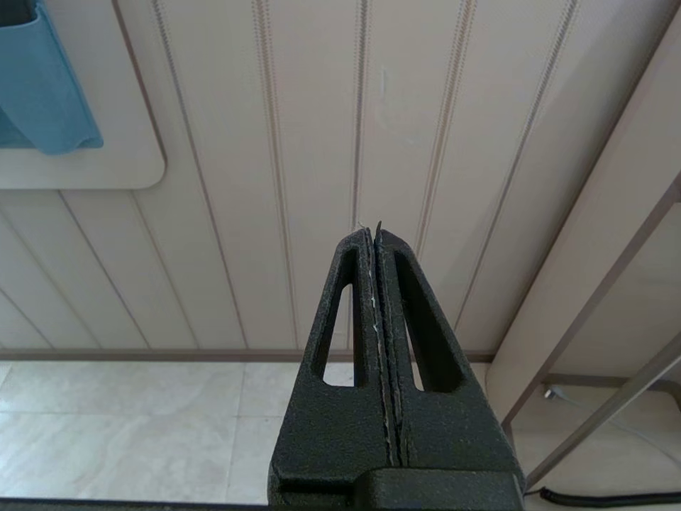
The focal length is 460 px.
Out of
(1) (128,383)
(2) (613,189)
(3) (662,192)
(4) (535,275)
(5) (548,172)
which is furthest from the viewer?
(1) (128,383)

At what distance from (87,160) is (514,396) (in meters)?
0.89

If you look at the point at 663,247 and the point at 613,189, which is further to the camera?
the point at 663,247

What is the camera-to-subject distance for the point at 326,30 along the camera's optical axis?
569 mm

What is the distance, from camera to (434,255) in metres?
0.88

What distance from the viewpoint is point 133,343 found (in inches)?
43.92

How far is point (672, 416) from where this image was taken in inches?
43.08

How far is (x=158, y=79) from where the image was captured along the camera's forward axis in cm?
61.4

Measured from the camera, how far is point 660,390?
3.738 feet

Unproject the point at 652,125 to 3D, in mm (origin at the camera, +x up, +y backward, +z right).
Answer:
(153, -562, 367)

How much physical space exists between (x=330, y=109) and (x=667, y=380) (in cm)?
106.1

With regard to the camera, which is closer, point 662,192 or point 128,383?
point 662,192

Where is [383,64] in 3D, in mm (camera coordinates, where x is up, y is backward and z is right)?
(244, -602, 54)

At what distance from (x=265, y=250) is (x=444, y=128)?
39.0 cm

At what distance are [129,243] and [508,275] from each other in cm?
71.9

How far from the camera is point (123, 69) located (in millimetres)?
589

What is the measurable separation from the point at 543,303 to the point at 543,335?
5.8 centimetres

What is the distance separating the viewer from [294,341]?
1.12 meters

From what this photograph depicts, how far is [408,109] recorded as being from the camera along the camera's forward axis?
0.65 metres

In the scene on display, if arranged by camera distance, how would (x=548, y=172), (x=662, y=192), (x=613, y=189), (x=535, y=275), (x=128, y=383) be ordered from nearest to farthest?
(x=662, y=192)
(x=613, y=189)
(x=548, y=172)
(x=535, y=275)
(x=128, y=383)

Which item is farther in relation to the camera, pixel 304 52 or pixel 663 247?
pixel 663 247

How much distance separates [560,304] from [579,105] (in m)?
0.32

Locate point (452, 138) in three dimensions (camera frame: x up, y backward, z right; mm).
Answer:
(170, -686, 161)
